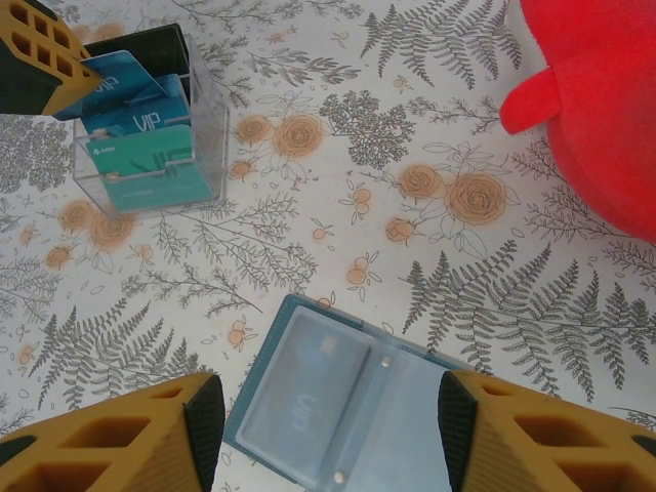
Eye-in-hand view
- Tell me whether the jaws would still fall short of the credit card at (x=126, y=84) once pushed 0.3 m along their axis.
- nope
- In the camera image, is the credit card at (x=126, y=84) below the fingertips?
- nope
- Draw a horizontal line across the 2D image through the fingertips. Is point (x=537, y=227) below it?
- nope
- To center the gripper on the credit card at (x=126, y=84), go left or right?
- left
